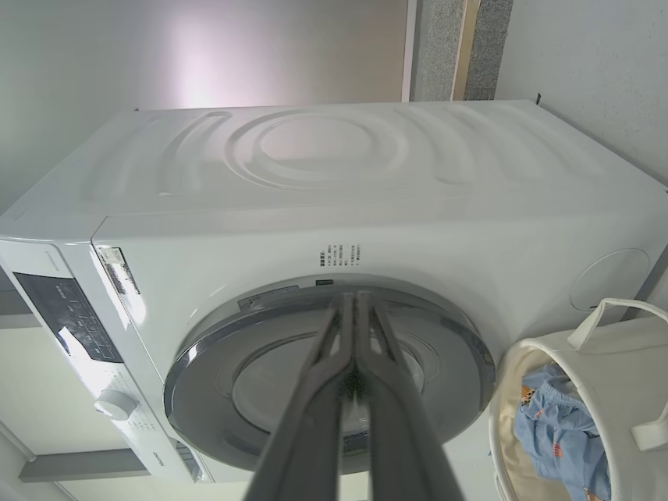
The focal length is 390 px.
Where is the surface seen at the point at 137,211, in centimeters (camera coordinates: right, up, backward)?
(-23.0, 4.6, -45.8)

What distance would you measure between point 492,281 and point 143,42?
118.9 cm

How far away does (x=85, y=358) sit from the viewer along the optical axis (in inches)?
21.53

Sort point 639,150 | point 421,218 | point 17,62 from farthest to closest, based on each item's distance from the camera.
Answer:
point 17,62, point 639,150, point 421,218

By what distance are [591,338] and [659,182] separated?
234mm

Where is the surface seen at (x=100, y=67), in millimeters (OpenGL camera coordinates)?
(-696, 545, -1151)

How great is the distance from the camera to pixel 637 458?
0.348m

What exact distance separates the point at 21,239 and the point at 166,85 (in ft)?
3.069

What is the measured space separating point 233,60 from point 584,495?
4.286ft

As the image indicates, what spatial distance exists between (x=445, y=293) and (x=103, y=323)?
1.427 ft

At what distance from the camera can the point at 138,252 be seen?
0.425m

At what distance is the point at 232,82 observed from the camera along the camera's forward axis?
3.984 ft

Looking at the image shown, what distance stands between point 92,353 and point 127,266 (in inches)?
7.35

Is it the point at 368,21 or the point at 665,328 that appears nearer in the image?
the point at 665,328

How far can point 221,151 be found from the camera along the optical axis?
1.894 ft

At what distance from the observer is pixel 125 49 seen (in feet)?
3.718

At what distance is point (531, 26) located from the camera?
79.1 cm

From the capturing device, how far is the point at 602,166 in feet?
1.705

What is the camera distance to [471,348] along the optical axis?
503mm

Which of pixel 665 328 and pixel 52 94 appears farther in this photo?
pixel 52 94

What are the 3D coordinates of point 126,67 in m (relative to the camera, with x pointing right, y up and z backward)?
(-0.621, 0.549, -1.158)

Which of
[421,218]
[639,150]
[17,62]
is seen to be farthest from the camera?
[17,62]
